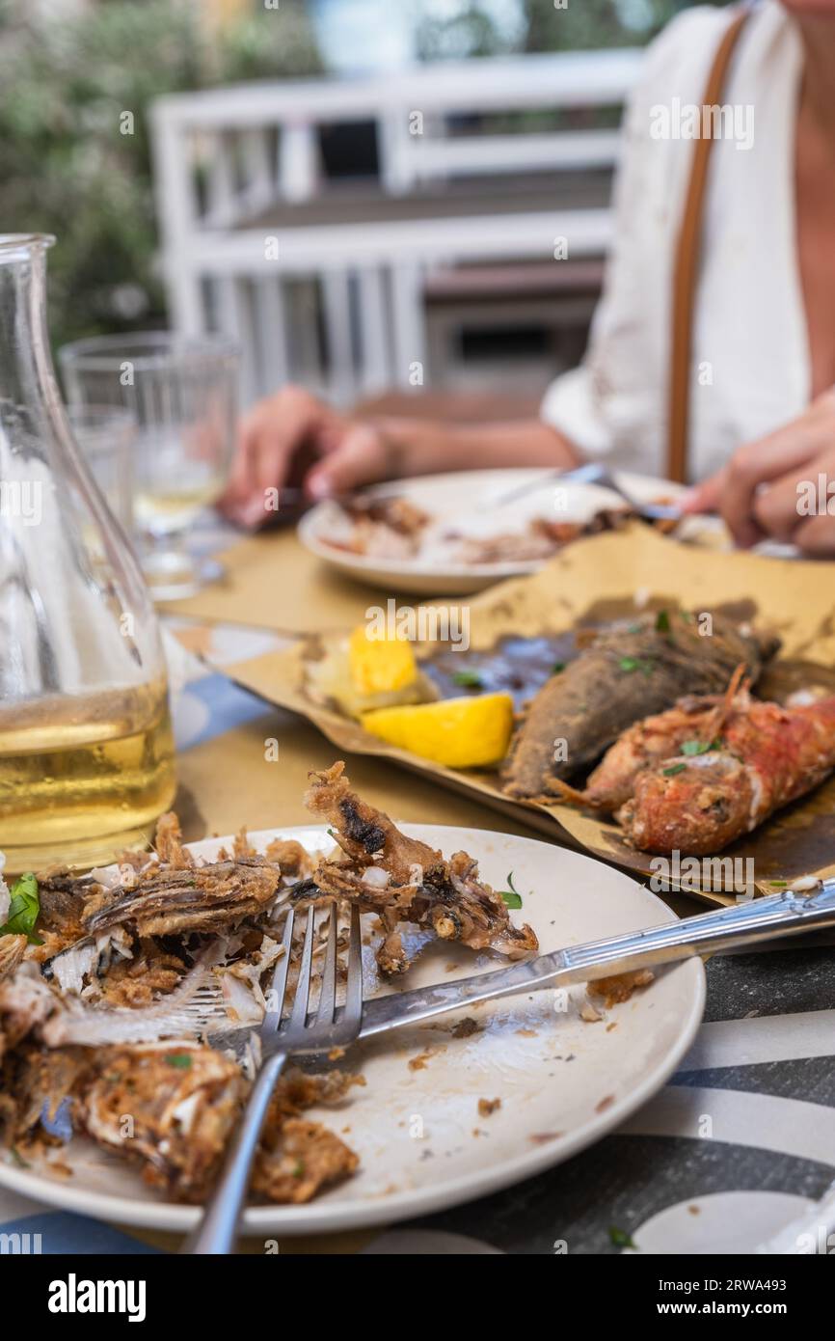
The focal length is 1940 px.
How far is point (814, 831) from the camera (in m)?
0.787
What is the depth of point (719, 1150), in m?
0.645
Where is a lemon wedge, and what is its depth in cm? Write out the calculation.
Position in the image: (449, 729)
Edge pixels: (363, 725), (511, 729)
Apparent span = sqrt((511 - 363)^2 + (729 - 725)^2) = 148 px
Physical span ≈ 6.3 cm
Depth = focal length * physical span / apparent span = 1940 * 6.3 / 148 = 82.6 cm
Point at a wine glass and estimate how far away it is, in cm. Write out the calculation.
Position in the image: (165, 436)
Edge pixels: (148, 332), (192, 594)
Apparent span = sqrt((192 - 148)^2 + (594 - 332)^2) = 266 px
Physical span ≈ 14.7 cm
Depth = focal length * physical span / apparent span = 1940 * 14.7 / 266 = 107.2 cm
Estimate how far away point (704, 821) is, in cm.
76.0
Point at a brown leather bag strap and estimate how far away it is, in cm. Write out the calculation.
Position in the image: (691, 270)
Edge pixels: (667, 475), (744, 13)
Apparent span = sqrt((744 - 667)^2 + (475 - 13)^2) = 468 px
Physical span ≈ 32.3 cm
Depth = focal length * physical span / apparent span = 1940 * 32.3 / 468 = 133.9 cm
